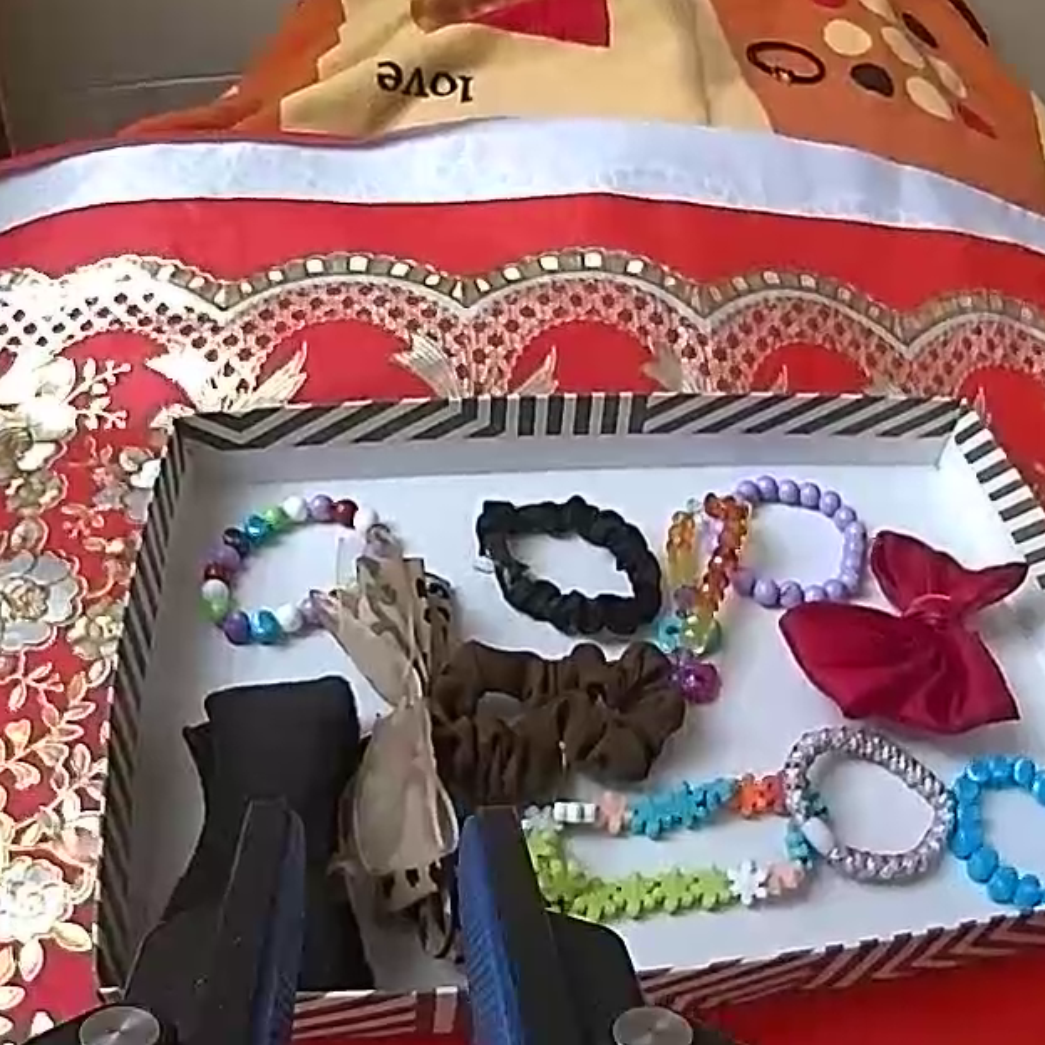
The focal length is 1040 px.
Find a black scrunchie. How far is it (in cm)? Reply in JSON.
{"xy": [568, 518], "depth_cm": 37.6}
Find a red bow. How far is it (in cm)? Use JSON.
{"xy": [911, 669], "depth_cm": 30.2}
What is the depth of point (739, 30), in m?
0.542
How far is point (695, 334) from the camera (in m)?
0.437
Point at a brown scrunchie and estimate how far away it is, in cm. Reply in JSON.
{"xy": [597, 714], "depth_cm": 30.0}
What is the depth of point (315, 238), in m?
0.471
